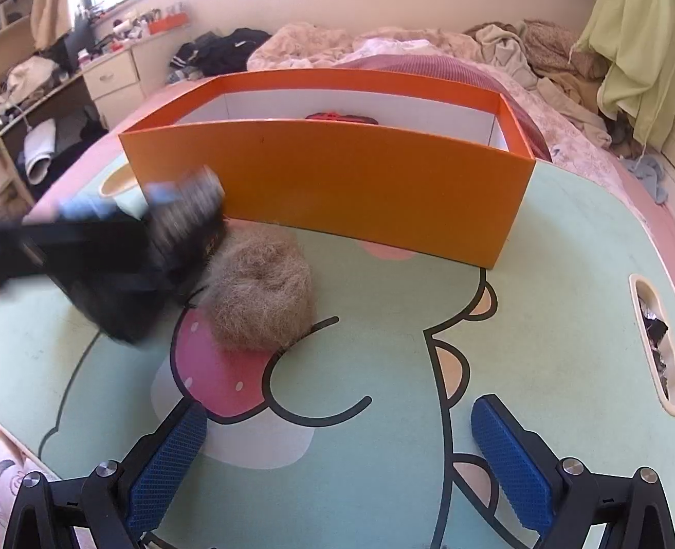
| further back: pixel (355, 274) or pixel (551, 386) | Pixel (355, 274) |
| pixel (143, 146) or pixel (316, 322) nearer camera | Pixel (316, 322) |
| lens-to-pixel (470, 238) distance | 13.7 centimetres |
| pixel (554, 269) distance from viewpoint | 15.0 centimetres |
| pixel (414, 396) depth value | 10.8 centimetres |
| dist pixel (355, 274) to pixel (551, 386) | 10.4 centimetres |
